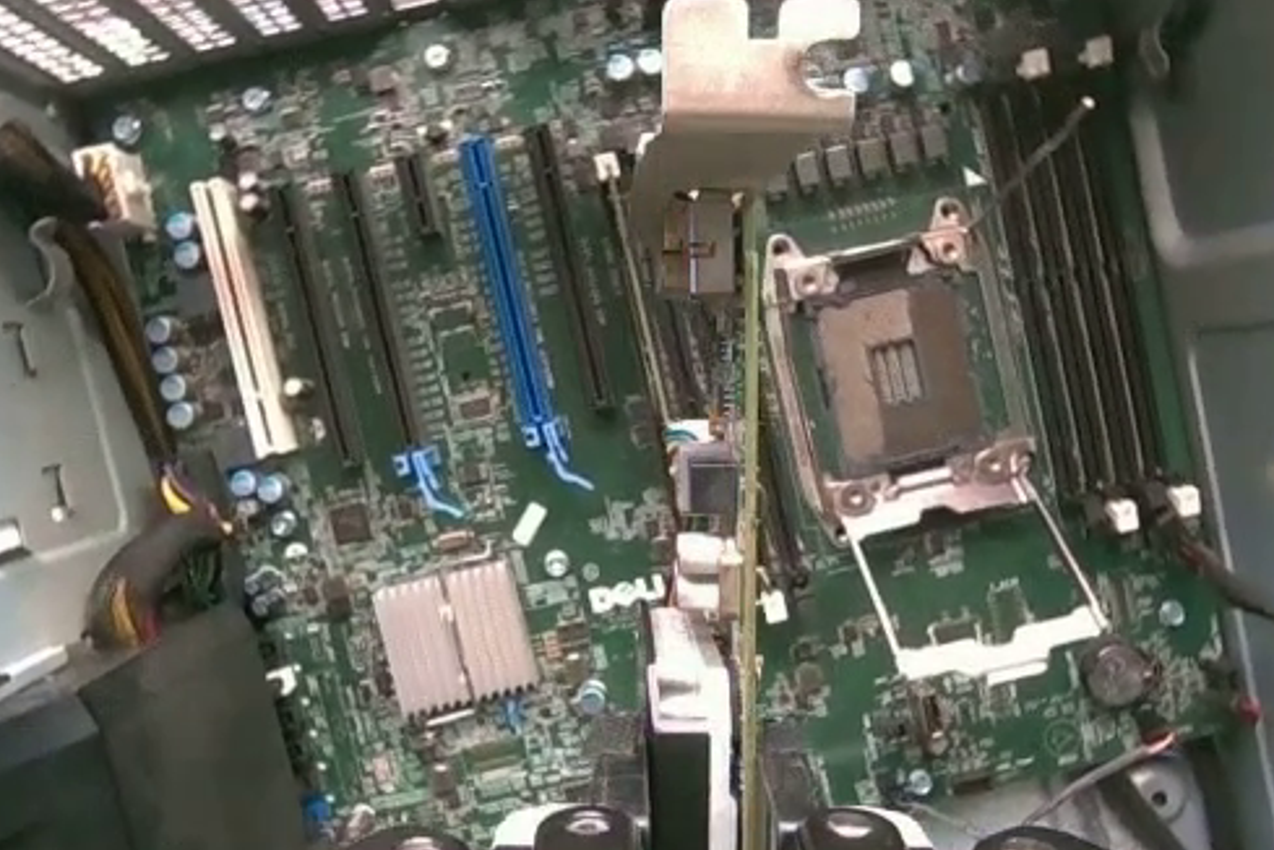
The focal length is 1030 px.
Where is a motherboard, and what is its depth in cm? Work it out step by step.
Pixel: (436, 374)
Edge pixels: (231, 492), (1149, 274)
Apparent size = √((1149 − 231)² + (492 − 274)²) = 944 px
Actual size ≈ 30.3 cm
Depth = focal length × actual size / apparent size = 1030 × 30.3 / 944 = 33.1 cm
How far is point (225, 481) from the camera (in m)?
0.324
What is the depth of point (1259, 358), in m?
0.297
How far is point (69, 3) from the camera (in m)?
0.260
